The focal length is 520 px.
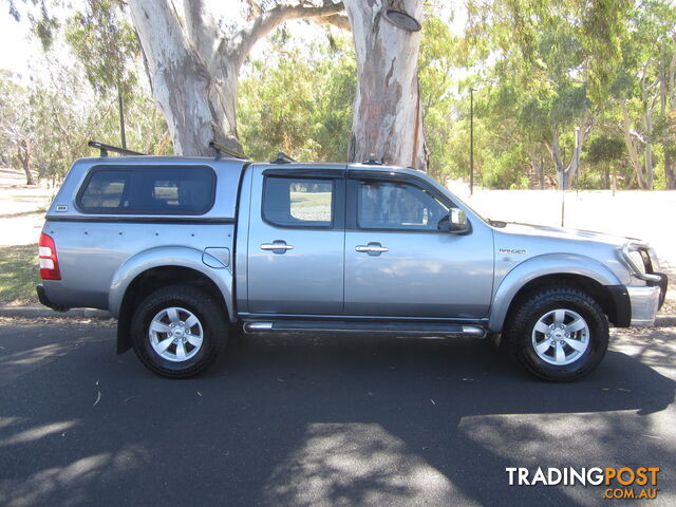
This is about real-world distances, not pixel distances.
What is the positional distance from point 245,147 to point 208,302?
26656 millimetres

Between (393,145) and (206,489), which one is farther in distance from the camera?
(393,145)

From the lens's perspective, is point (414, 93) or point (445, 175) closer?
point (414, 93)

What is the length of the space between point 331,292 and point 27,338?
383 cm

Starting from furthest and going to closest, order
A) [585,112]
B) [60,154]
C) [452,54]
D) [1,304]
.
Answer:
[585,112] → [60,154] → [452,54] → [1,304]

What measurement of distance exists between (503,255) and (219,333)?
2.62 m

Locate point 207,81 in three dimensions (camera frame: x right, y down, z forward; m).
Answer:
(-2.34, -3.08, 9.32)

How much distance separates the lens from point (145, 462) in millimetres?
3344

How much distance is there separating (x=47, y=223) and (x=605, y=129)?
171 feet

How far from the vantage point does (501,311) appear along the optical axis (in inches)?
181

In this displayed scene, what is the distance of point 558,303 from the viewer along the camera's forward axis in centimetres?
455

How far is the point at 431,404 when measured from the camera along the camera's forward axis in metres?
4.22

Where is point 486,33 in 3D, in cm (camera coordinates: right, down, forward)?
(363, -539, 1273)

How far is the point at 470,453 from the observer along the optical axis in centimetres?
345

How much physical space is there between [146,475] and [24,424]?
135 cm

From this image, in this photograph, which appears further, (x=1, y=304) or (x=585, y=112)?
(x=585, y=112)

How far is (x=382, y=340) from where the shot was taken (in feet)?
19.7

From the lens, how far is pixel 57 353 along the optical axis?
5.50 metres

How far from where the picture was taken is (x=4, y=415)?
13.1ft

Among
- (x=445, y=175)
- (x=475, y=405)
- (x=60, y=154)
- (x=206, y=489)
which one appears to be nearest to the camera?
(x=206, y=489)

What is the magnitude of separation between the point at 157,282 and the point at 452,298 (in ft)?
9.15

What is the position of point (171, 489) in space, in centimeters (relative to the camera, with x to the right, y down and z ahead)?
(-97, 138, 304)

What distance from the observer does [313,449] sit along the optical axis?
3508 millimetres
